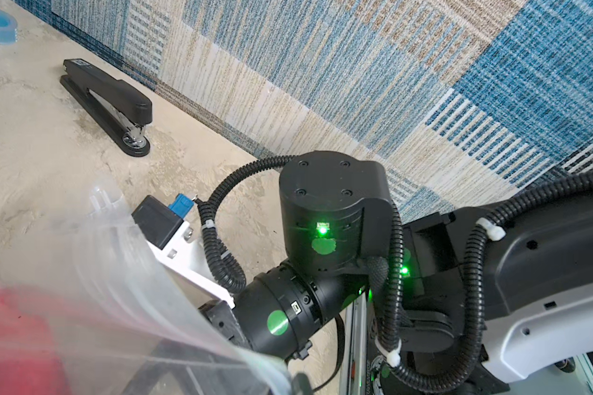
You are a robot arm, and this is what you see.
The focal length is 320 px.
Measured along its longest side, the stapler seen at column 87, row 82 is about 0.14 metres.
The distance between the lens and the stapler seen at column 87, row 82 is 0.42 metres.
